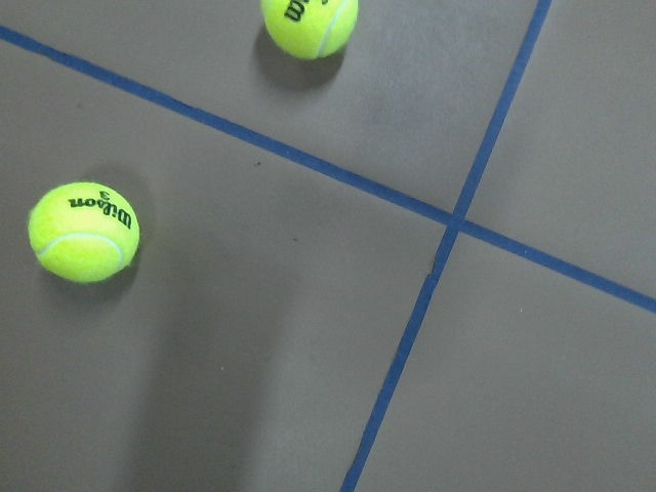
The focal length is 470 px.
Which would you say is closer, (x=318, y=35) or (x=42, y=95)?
(x=318, y=35)

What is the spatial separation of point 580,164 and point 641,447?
0.225 metres

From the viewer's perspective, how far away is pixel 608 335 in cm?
36.7

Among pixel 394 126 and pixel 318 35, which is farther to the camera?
pixel 394 126

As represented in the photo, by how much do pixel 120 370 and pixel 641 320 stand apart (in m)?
0.404

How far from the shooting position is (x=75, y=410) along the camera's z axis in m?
0.359

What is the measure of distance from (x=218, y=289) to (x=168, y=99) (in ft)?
0.500

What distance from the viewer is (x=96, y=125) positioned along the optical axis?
1.204 ft

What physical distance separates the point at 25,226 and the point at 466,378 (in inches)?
14.17

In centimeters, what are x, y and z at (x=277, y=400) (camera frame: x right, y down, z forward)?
(-4.0, 11.9, 36.2)

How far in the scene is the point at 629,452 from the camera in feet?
1.197

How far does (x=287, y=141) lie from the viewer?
0.369 metres

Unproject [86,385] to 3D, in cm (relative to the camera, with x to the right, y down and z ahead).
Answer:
(-18.5, 10.8, 36.0)

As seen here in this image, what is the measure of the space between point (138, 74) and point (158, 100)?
26 mm

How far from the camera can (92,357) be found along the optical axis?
0.361m

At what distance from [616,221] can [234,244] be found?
0.980ft

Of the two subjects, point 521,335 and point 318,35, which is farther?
point 521,335

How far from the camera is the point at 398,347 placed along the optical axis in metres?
0.365

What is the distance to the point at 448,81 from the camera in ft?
1.220

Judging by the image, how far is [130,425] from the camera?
0.359m

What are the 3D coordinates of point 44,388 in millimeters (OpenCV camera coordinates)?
(-216, 110, 359)
